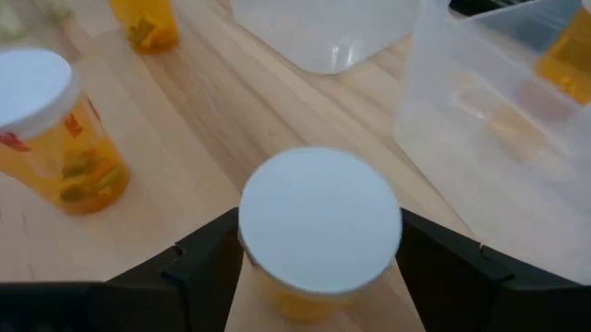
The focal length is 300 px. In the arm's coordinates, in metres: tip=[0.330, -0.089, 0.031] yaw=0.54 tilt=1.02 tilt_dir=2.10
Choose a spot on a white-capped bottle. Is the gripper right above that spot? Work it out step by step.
White-capped bottle: at (319, 234)
Going straight down, the gripper lands at: (322, 218)
Gap right in the image ≈ -0.004 m
Gap up in the image ≈ -0.017 m
Image right, in the arm's axes = (cos(yaw), sin(yaw)) = (cos(0.54), sin(0.54)) = (0.858, 0.514)
Image up, in the arm's axes = (-sin(yaw), cos(yaw)) = (-0.514, 0.858)
Move = gap right * image right + gap up * image up = -0.004 * (0.858, 0.514) + (-0.017) * (-0.514, 0.858) = (0.005, -0.017) m
Goal = tip + move = (0.330, -0.089) + (0.005, -0.017) = (0.335, -0.106) m
Distance to move = sqrt(0.005^2 + (-0.017)^2) = 0.018 m
Lined up (within 0.02 m)? 0.018 < 0.02, so yes
